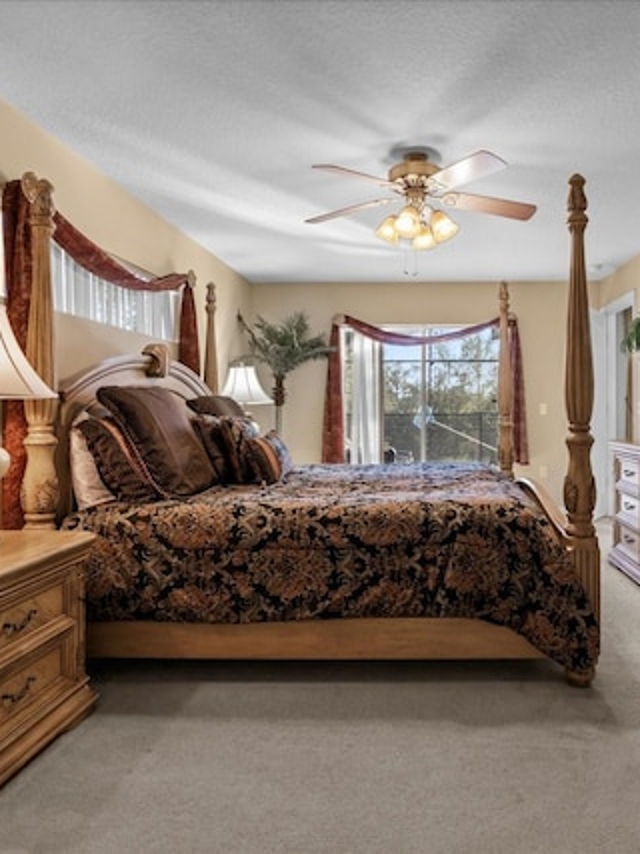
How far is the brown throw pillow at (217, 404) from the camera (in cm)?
395.6
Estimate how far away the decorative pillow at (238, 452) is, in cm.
340.0
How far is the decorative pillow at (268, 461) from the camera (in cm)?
343.0
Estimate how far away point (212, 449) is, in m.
3.381
